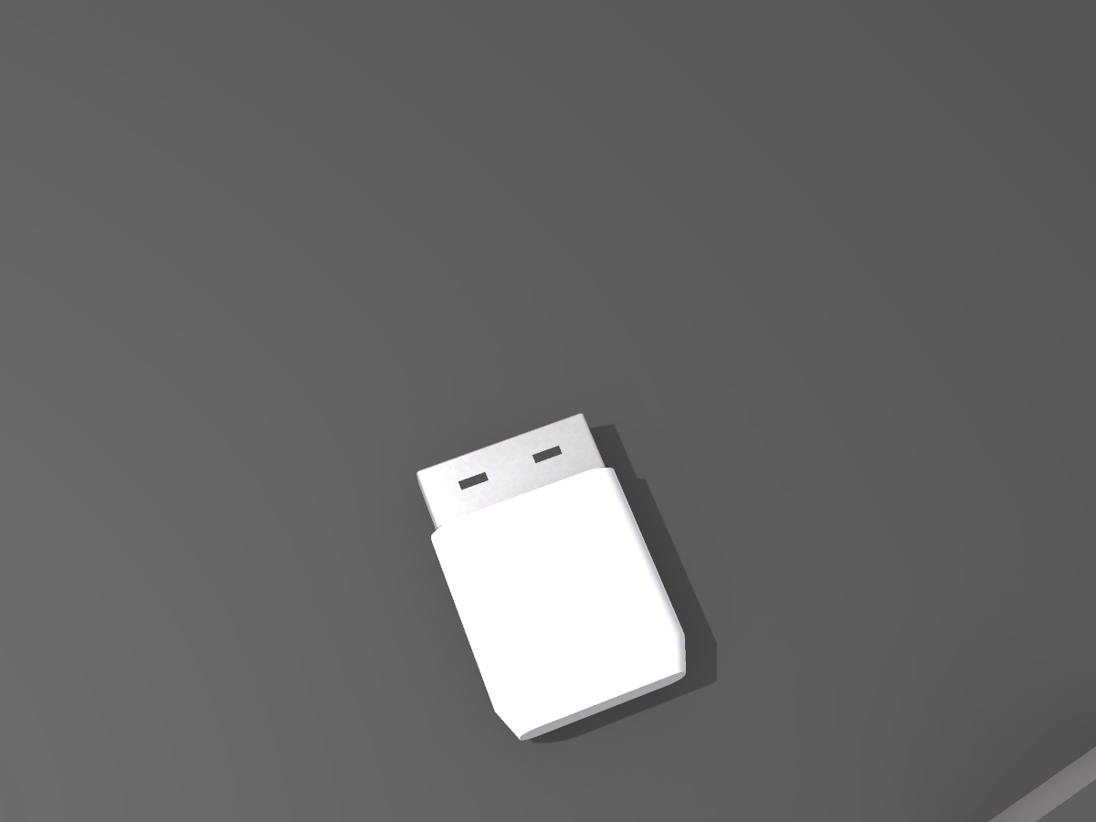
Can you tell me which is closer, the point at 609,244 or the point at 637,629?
the point at 637,629

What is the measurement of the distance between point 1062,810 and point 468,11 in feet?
0.642

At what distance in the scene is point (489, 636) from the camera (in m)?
0.240

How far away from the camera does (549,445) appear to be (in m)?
0.255

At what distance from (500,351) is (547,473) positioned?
0.031 metres

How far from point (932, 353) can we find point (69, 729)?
0.172 metres

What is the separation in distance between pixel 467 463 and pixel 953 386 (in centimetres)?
9.4

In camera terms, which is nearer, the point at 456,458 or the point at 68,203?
the point at 456,458

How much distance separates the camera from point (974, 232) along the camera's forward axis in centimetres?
28.3

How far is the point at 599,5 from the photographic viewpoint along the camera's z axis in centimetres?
30.2

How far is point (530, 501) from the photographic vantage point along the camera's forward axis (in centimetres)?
24.9

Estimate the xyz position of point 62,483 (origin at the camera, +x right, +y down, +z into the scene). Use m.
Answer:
(-0.089, 0.013, 0.261)

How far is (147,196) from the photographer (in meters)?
0.284

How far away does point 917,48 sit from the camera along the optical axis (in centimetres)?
29.9

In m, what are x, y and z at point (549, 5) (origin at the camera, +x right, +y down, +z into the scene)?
(0.000, -0.086, 0.302)

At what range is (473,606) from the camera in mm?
242

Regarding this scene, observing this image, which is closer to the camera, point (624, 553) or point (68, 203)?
point (624, 553)
